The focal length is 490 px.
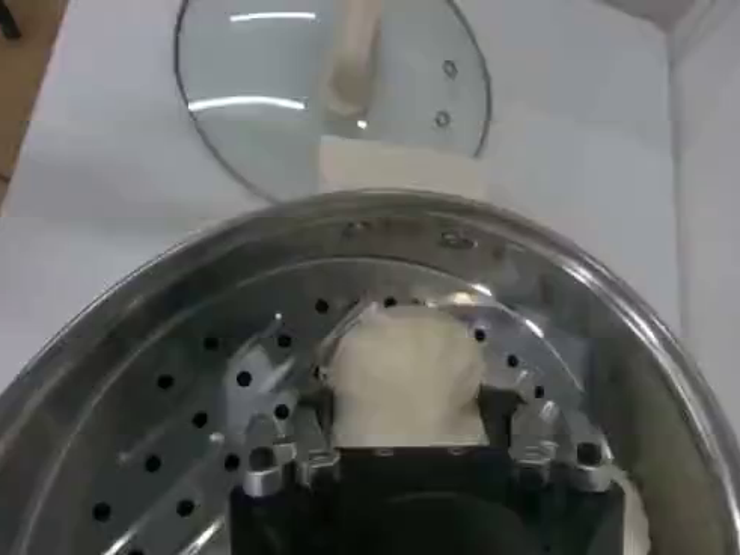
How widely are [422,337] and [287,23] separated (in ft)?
1.229

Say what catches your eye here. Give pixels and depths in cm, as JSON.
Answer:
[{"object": "baozi", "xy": [403, 377], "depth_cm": 19.0}]

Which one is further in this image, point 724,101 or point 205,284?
point 724,101

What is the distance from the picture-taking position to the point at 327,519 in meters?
0.115

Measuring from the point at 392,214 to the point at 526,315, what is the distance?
3.98 inches

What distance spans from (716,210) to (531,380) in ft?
1.195

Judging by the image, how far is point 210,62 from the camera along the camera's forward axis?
425 millimetres

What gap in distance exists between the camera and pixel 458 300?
0.784ft

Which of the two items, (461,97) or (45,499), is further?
(461,97)

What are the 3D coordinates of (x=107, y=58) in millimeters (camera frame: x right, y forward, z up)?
(-213, 405, 178)

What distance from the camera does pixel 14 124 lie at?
105.8 centimetres

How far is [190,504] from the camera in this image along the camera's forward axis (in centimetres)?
21.0

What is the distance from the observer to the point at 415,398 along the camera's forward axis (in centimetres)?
18.7

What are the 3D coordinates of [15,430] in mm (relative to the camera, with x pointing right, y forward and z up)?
(-99, 138, -43)

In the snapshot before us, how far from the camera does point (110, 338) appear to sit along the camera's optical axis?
6.21 inches

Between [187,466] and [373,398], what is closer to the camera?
[373,398]

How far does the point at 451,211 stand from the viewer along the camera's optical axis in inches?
7.21

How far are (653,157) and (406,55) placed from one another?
0.953 feet
